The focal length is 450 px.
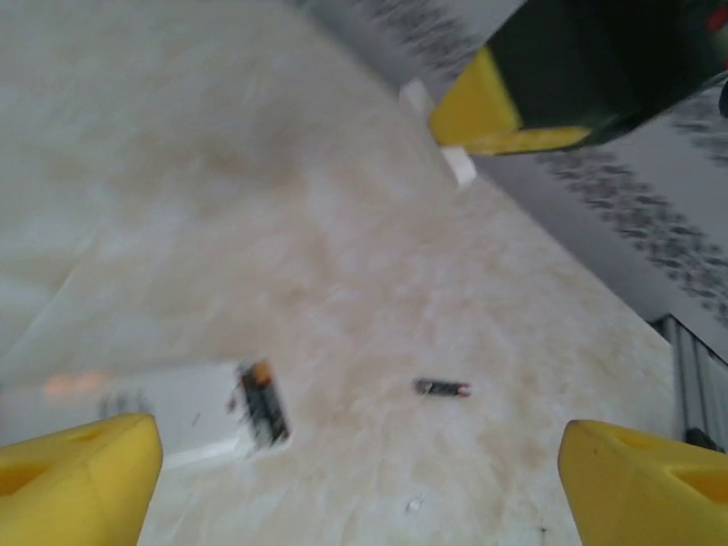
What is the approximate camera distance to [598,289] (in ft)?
1.844

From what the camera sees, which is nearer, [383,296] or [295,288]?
[295,288]

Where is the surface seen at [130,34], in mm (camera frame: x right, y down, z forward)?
(-206, -220, 402)

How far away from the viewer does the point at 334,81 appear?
0.552m

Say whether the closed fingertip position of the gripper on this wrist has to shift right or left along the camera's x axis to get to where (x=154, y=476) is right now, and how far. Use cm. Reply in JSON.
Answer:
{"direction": "left", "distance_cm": 4.3}

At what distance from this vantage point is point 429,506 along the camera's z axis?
265 millimetres

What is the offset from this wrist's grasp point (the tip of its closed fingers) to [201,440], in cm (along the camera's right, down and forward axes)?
(-7.3, 4.2, 11.4)

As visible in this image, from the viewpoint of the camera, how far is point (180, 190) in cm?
31.9

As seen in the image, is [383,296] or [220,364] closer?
[220,364]

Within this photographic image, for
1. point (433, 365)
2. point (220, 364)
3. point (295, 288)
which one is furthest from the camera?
point (433, 365)

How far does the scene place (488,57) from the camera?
172 mm

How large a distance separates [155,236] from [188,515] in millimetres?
167

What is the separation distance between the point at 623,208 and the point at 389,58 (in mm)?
394

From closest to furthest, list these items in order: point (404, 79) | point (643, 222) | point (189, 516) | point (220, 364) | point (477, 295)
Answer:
point (189, 516)
point (220, 364)
point (477, 295)
point (643, 222)
point (404, 79)

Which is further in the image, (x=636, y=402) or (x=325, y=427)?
(x=636, y=402)

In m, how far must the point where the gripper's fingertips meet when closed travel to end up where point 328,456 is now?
0.174

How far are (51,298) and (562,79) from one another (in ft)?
0.847

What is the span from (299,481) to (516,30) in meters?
0.232

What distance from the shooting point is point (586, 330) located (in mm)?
482

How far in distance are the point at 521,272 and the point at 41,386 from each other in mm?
439

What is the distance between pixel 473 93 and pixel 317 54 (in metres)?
0.466

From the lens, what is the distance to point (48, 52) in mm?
337

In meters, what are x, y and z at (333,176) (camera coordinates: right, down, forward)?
(-0.021, -0.095, 0.425)

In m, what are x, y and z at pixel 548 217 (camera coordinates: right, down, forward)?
(0.278, -0.085, 0.645)

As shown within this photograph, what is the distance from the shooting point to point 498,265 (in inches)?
18.74

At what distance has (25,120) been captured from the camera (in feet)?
0.951

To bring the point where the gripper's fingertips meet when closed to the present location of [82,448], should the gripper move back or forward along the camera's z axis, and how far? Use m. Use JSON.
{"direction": "back", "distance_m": 0.019}
